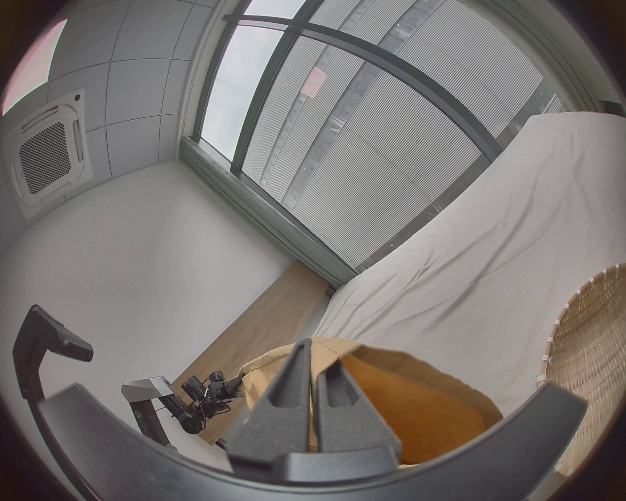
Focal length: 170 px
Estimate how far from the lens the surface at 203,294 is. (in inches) About 42.3 inches
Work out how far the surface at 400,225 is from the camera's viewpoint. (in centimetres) About 115.7 centimetres
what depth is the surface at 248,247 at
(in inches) About 60.0 inches
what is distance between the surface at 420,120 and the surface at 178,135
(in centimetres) About 241.1 centimetres
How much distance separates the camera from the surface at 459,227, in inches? About 23.3 inches
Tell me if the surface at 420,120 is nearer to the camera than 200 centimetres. Yep
